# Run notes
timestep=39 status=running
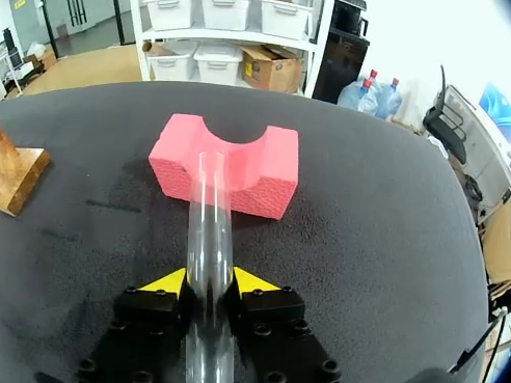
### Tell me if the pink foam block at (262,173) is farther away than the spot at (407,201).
No

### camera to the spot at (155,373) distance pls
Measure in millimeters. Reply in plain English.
Around 40 mm.

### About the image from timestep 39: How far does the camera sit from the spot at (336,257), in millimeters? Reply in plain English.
Around 134 mm.

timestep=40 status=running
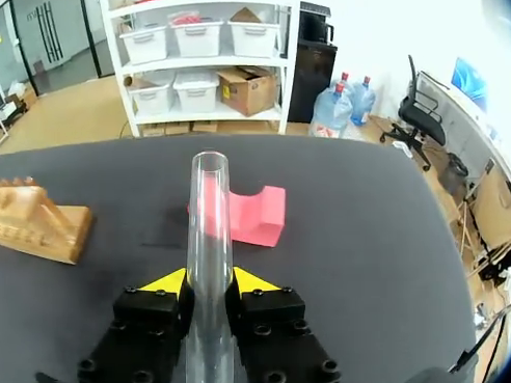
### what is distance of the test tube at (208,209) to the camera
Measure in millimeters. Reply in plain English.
I'd estimate 112 mm.

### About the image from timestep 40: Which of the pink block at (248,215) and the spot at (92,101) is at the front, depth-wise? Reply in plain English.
The pink block at (248,215) is closest.

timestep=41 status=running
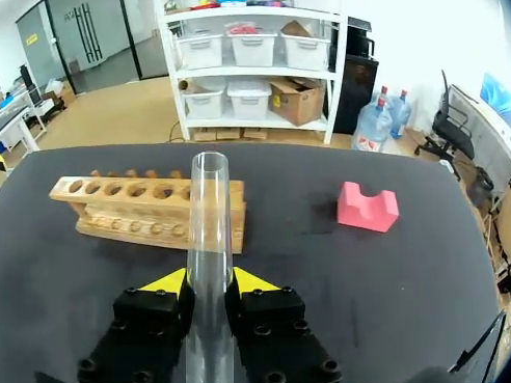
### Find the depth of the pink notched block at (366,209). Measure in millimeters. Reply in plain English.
The camera is 263 mm from the pink notched block at (366,209).

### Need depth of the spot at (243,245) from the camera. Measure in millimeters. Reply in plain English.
About 255 mm from the camera.

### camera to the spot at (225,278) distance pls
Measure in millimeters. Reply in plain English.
Roughly 96 mm.

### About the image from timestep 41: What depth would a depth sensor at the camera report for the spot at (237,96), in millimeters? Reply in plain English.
Around 1400 mm.

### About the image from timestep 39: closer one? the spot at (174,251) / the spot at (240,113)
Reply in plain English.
That would be the spot at (174,251).

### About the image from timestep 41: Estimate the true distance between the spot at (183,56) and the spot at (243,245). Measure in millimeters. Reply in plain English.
It comes to 1375 mm.

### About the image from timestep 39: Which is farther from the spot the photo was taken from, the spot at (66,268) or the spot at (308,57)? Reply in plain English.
Looks like the spot at (308,57).

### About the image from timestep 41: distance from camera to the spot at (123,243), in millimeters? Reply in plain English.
Somewhere near 241 mm.

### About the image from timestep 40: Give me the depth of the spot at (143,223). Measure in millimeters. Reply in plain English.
Roughly 207 mm.

